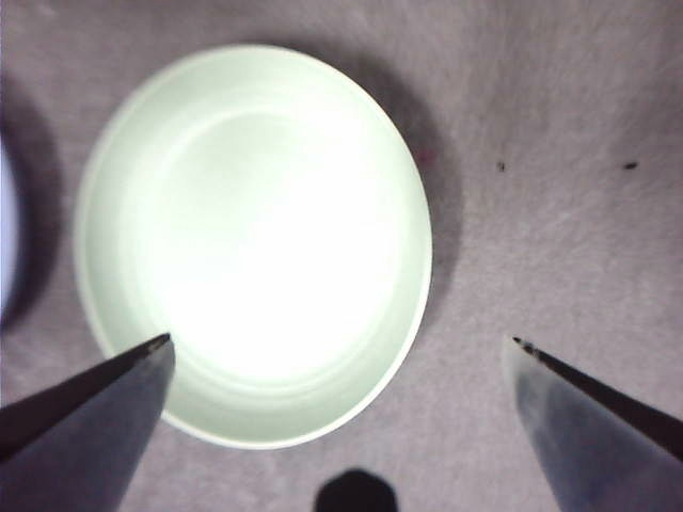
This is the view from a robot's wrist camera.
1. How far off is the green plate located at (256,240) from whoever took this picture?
~10.5 inches.
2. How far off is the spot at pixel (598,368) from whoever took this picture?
~8.6 inches.
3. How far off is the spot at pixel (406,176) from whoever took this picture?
~8.9 inches.
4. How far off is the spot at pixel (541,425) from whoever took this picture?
~4.6 inches.
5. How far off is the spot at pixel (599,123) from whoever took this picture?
~8.3 inches.
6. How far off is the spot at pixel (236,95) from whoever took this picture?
~10.3 inches.
